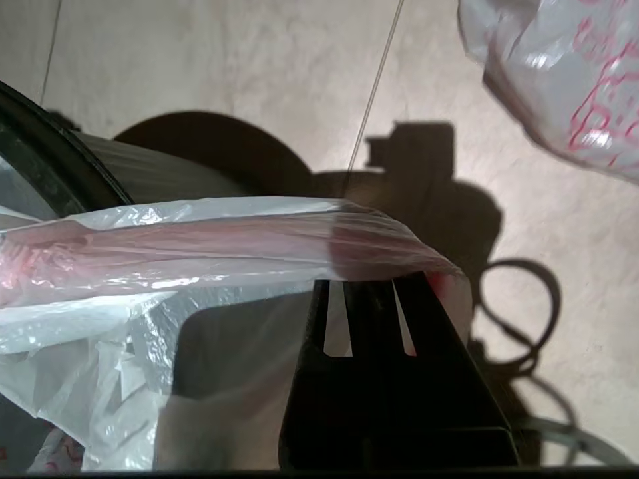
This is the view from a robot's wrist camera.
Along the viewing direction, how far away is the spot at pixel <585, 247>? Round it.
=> 33 cm.
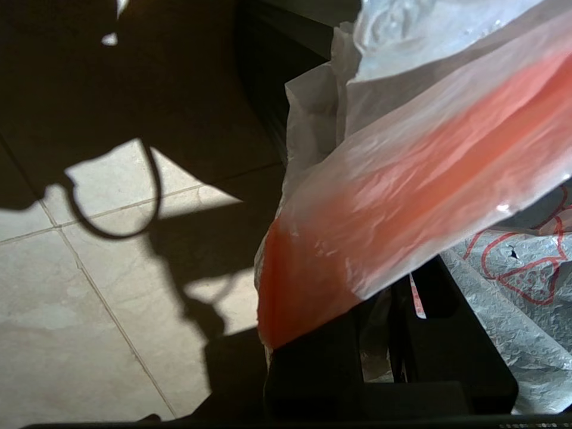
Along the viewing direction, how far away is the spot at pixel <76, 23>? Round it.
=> 28 cm.
